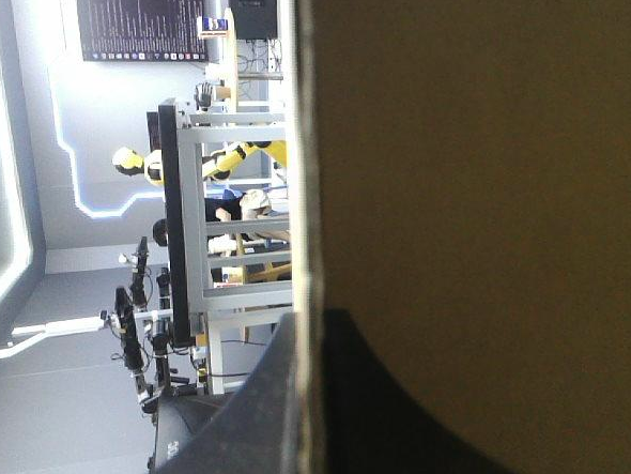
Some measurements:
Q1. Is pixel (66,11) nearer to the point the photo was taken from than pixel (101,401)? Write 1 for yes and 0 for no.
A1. 0

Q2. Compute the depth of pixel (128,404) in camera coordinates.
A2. 3.54 m.

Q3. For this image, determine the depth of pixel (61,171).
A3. 5.01 m.

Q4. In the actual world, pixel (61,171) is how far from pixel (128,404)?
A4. 2.55 m.

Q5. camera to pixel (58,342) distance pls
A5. 4.05 m.

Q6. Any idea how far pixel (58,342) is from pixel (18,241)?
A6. 1.30 m.

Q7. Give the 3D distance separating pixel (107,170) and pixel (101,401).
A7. 2.40 m.

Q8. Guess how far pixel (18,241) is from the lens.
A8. 4.81 m.

